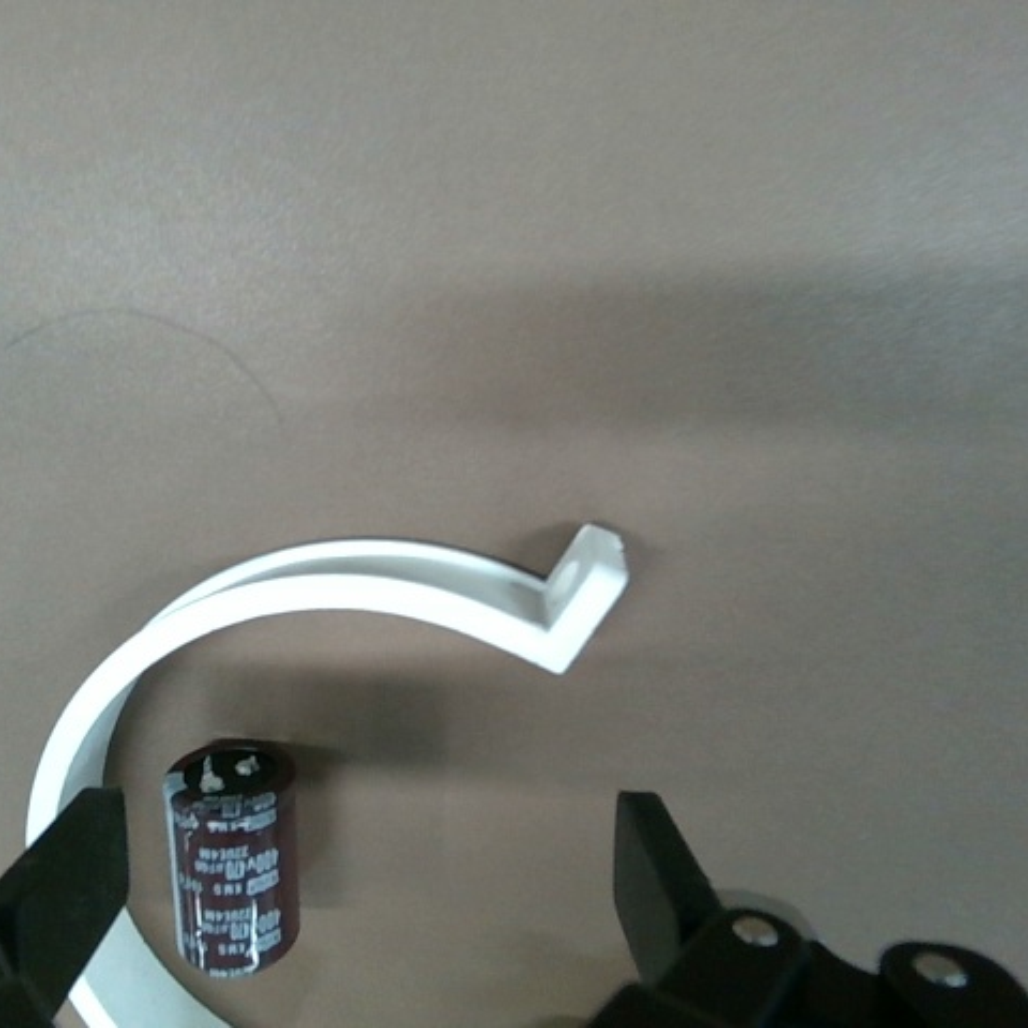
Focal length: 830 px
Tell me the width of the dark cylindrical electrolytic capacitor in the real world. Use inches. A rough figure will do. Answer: 1
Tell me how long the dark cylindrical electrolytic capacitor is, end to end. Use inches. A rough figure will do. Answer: 2
